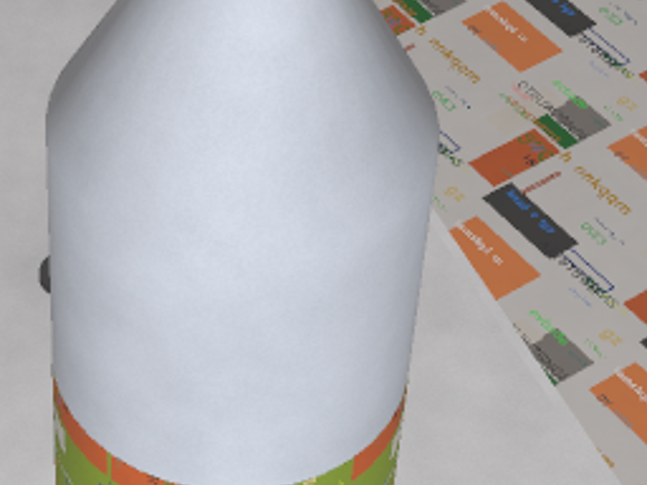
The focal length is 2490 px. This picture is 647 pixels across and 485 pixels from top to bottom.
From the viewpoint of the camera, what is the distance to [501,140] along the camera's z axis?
2519 mm

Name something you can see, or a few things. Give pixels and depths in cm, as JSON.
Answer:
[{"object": "bottle", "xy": [231, 334], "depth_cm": 54.2}]

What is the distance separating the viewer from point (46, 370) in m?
0.807

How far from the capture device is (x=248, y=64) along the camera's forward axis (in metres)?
0.512

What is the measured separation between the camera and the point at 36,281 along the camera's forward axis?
32.80 inches

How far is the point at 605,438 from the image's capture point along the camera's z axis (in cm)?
226.1

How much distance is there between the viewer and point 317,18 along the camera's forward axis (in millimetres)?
515

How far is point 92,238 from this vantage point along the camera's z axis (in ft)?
1.771
